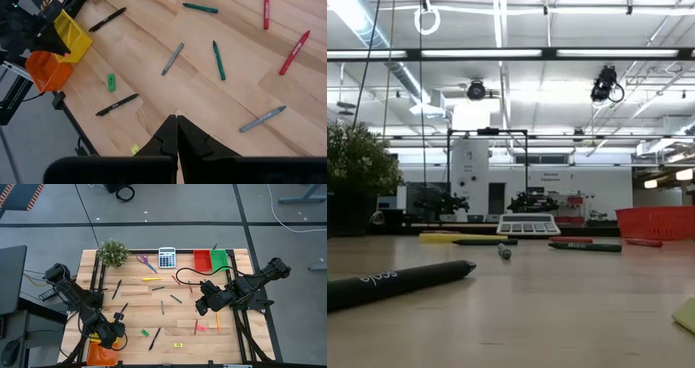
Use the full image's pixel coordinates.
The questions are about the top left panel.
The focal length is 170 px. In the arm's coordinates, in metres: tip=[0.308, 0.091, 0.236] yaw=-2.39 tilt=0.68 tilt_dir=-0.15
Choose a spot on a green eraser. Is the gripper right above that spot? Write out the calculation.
Green eraser: pixel (111, 81)
Where the gripper would land: (223, 120)
Error right in the image ≈ -0.286 m
Error up in the image ≈ 0.103 m
Image right, in the arm's axes = (cos(yaw), sin(yaw)) = (cos(-2.39), sin(-2.39)) = (-0.731, -0.683)
Image up, in the arm's axes = (-sin(yaw), cos(yaw)) = (0.683, -0.731)
Move = error right × image right + error up × image up = -0.286 × (-0.731, -0.683) + 0.103 × (0.683, -0.731) = (0.279, 0.120) m
Target = tip + move = (0.308, 0.091) + (0.279, 0.120) = (0.587, 0.211) m
Length of the move = √(0.279² + 0.120²) = 0.304 m
Lined up (within 0.02 m)? 0.304 ≥ 0.02, so no
